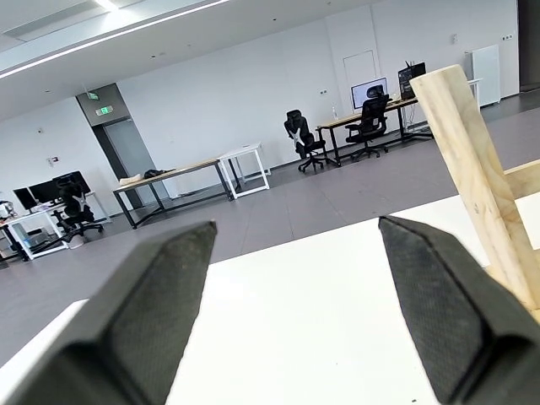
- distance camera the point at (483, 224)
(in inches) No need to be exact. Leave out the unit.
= 9
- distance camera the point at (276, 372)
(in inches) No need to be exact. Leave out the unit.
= 11
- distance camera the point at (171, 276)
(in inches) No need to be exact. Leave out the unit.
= 3
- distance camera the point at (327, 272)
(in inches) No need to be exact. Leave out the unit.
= 16
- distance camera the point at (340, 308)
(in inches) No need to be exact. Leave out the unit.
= 13
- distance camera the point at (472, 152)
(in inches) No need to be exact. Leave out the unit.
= 8
